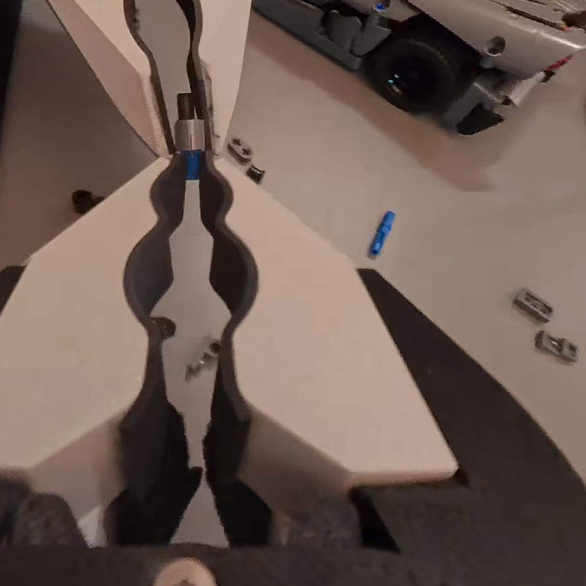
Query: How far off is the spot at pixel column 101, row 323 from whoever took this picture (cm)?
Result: I'd estimate 8.0 centimetres.
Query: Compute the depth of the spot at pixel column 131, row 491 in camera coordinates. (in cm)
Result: I'd say 20.6 centimetres.
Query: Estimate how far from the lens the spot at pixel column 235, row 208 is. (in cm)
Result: Close to 10.8 centimetres.
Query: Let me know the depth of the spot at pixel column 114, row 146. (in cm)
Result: It's 25.9 centimetres away.
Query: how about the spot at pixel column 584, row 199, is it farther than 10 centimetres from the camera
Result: yep
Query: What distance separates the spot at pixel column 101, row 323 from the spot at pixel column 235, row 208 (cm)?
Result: About 3.9 centimetres apart.
